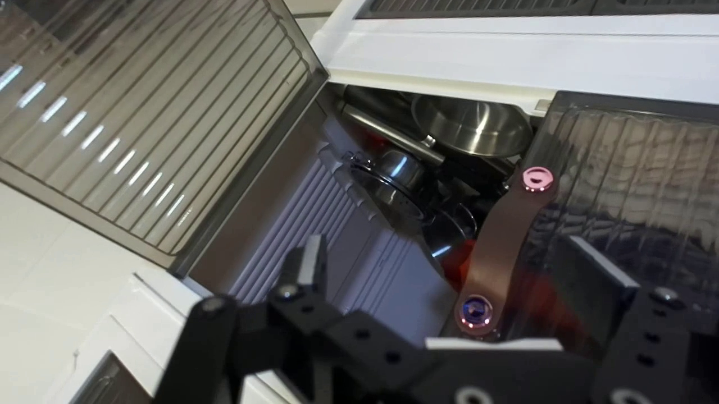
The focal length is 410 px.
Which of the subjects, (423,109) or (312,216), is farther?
(312,216)

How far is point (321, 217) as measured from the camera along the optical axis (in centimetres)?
49.0

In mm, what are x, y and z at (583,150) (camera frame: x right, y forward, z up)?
(122, 224, 28)

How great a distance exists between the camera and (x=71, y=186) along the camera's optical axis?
23.8 centimetres

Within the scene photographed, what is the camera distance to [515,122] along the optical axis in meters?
0.328

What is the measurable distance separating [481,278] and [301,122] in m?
0.272

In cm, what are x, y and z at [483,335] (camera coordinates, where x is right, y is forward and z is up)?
(5.8, 19.3, -6.2)

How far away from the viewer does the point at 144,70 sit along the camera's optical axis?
0.255 m

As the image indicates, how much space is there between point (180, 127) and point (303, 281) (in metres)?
0.205

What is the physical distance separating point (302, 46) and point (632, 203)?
0.258m

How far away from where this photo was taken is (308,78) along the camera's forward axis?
0.357 meters

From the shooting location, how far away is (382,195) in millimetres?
482

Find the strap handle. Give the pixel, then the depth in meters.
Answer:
[503, 247], 0.199 meters

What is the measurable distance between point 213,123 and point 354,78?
120 mm

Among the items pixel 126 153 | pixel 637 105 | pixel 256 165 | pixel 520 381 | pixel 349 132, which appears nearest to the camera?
pixel 520 381

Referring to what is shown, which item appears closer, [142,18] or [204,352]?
[204,352]

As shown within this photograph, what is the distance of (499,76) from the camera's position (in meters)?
0.262

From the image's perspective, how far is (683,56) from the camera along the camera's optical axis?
215 mm
